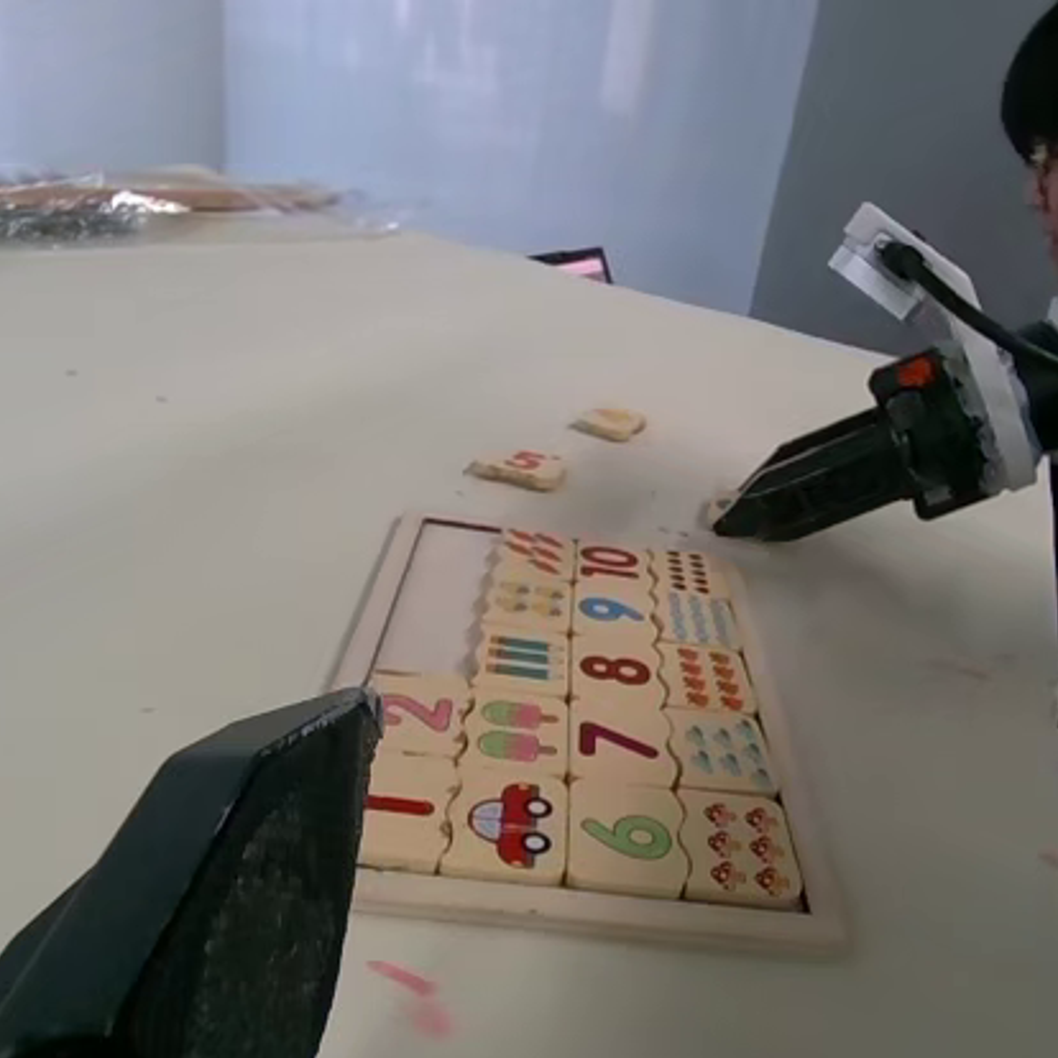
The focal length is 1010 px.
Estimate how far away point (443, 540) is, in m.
0.361
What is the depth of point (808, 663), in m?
0.337
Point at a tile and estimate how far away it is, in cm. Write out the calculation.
Location: (624, 849)
Edge pixels: (570, 834), (682, 843)
Span in the image = √((682 − 570)² + (843 − 834)²) = 112 px
Actual span ≈ 2.7 cm
Distance = focal length × actual span ÷ span in the image = 1010 × 2.7 ÷ 112 = 24.3 cm
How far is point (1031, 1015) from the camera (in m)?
0.219
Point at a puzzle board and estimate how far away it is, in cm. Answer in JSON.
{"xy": [586, 773], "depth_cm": 25.7}
